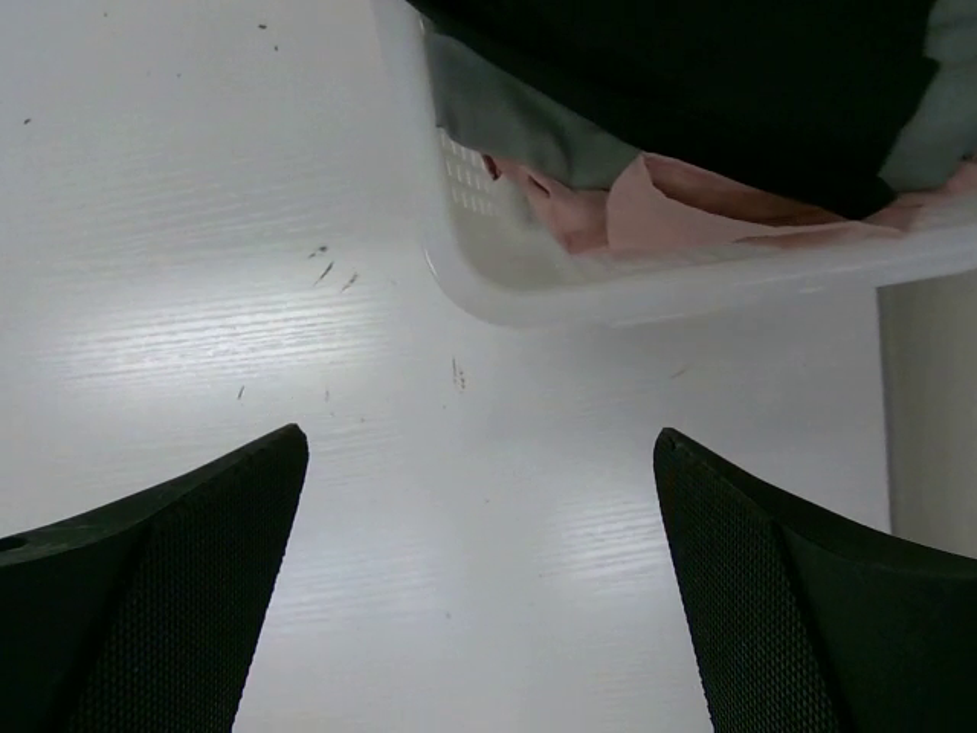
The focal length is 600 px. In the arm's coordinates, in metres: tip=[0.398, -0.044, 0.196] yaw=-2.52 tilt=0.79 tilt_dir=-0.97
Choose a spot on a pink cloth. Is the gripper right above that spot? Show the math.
Pink cloth: at (666, 205)
Spot straight below the gripper: (486, 372)
Gap right in the image ≈ 0.065 m
Gap up in the image ≈ 0.070 m
Image right, in the arm's axes = (cos(yaw), sin(yaw)) = (cos(-2.52), sin(-2.52)) = (-0.813, -0.582)
Image up, in the arm's axes = (-sin(yaw), cos(yaw)) = (0.582, -0.813)
Move = gap right × image right + gap up × image up = 0.065 × (-0.813, -0.582) + 0.070 × (0.582, -0.813) = (-0.012, -0.095) m
New position = tip + move = (0.398, -0.044) + (-0.012, -0.095) = (0.386, -0.139) m
Length of the move = √((-0.012)² + (-0.095)²) = 0.096 m
Lined up (within 0.02 m)? 0.096 ≥ 0.02, so no
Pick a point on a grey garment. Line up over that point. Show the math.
Grey garment: at (486, 110)
Spot straight below the gripper: (486, 372)
Gap right in the image ≈ 0.001 m
Gap up in the image ≈ 0.108 m
Image right, in the arm's axes = (cos(yaw), sin(yaw)) = (cos(-2.52), sin(-2.52)) = (-0.813, -0.582)
Image up, in the arm's axes = (-sin(yaw), cos(yaw)) = (0.582, -0.813)
Move = gap right × image right + gap up × image up = 0.001 × (-0.813, -0.582) + 0.108 × (0.582, -0.813) = (0.062, -0.088) m
New position = tip + move = (0.398, -0.044) + (0.062, -0.088) = (0.460, -0.132) m
Length of the move = √(0.062² + (-0.088)²) = 0.108 m
Lined up before moving (within 0.02 m)? 0.108 ≥ 0.02, so no
